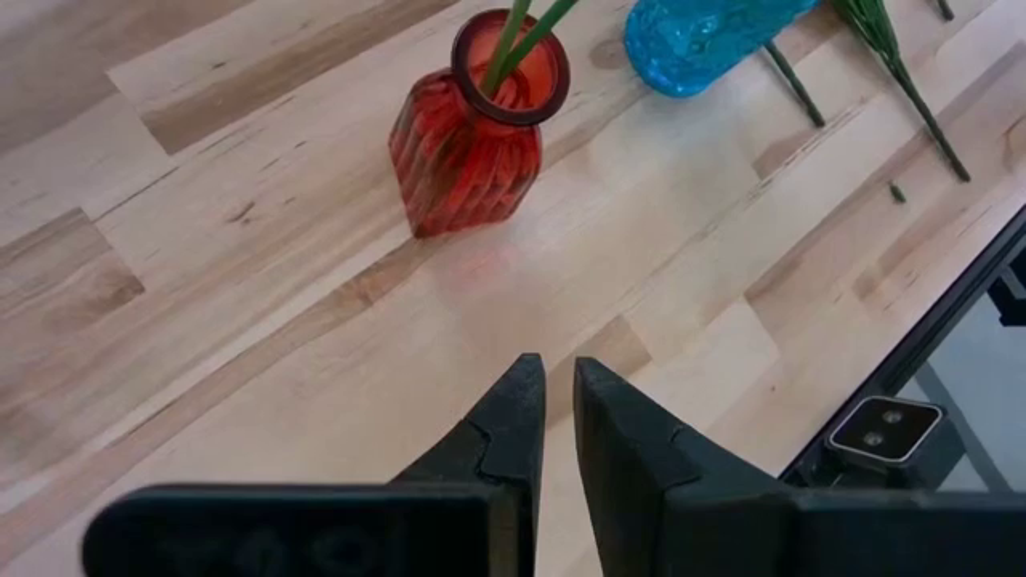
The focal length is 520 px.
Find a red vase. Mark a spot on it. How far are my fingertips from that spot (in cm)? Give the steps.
Where the fingertips would meet: at (564, 383), depth: about 11.0 cm
Red vase: at (467, 135), depth: about 17.5 cm
Forward = object depth - fingertip depth = 17.5 - 11.0 = 6.5 cm
Right of the fingertips: about -2.7 cm
Down from the fingertips: about -7.2 cm
Distance = sqrt(forward^2 + right^2 + down^2) = sqrt(6.5^2 + (-2.7)^2 + (-7.2)^2) = 10.1 cm
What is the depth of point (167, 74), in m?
0.229
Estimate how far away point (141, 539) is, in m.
0.034
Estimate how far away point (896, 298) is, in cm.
33.5
